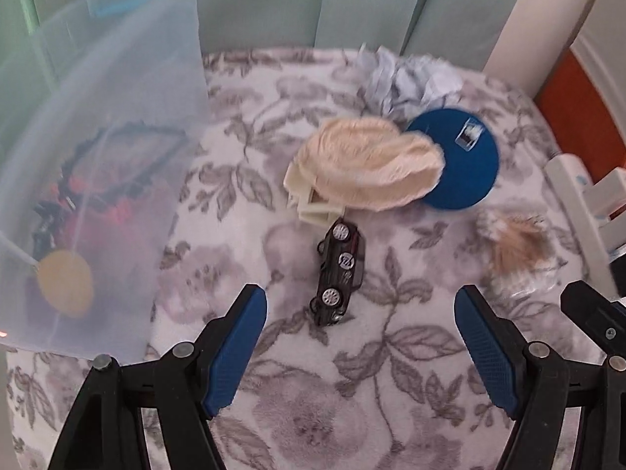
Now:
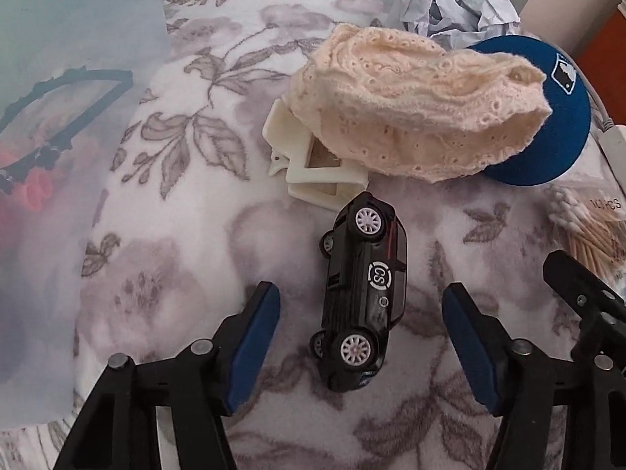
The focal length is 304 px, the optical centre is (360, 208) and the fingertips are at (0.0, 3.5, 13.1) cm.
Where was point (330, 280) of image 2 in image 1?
[321, 267]
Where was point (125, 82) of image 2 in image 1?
[181, 139]
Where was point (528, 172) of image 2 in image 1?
[450, 202]
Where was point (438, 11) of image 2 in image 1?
[397, 89]
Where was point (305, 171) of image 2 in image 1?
[308, 205]
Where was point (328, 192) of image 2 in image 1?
[322, 218]
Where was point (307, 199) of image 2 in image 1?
[310, 222]
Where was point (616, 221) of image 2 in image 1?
[534, 232]
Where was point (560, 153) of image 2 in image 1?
[471, 188]
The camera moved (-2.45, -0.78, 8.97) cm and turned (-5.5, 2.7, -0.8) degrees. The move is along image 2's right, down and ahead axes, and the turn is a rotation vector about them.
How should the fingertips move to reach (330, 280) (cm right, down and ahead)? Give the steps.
In image 1: (321, 267)
Lens distortion: small
Without the rotation = (321, 267) rotated by (5.5, -2.7, 0.8) degrees = (306, 237)
Disparity in y = 237 - 280 = -43 px
Pixels from centre = 237 - 208 = 29 px
Depth = (focal length * move down - pixels from centre * move ahead) / disparity = (304 * (-0.78) - 29 * 8.97) / (-43) = (-237.12 - 260.13) / (-43) = -497.25 / (-43) = 11.6 cm
Right of the camera = (x - centre x) * depth / focal length = (330 - 360) * 11.6 / 304 = -1.1 cm
Down from the camera = (y - centre y) * depth / focal length = (280 - 208) * 11.6 / 304 = 2.7 cm
Offset = (right, down, depth) - fingertips = (-1.1, 2.7, 11.6) - (0.0, 3.5, 13.1) = (-1.1, -0.8, -1.5) cm
Between the fingers? maybe
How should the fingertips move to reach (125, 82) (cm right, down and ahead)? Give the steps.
In image 1: (181, 139)
Lens distortion: too large to triangulate
Depth by eye ≈ 12.7 cm
Right of the camera ≈ -13.8 cm
Down from the camera ≈ -7.4 cm
Offset = (right, down, depth) - fingertips = (-13.8, -7.4, 12.7) - (0.0, 3.5, 13.1) = (-13.8, -10.9, -0.4) cm
Between the fingers? no
